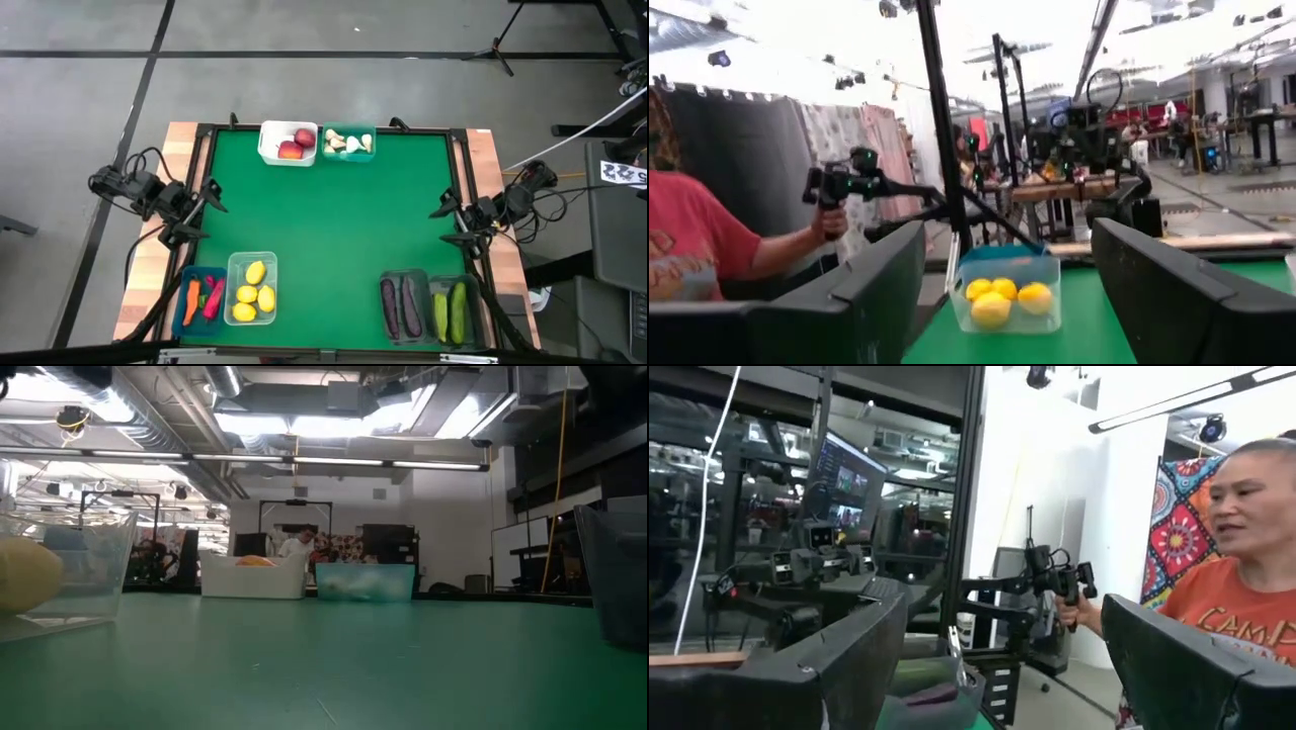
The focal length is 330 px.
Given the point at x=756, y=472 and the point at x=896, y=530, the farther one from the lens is the point at x=896, y=530.
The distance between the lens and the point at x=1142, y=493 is 10 feet.
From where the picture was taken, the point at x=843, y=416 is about 11 feet away.
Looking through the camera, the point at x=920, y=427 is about 12 feet away.
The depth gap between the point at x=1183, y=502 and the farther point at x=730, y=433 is 3 feet.
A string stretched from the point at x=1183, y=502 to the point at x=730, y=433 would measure 12 feet.
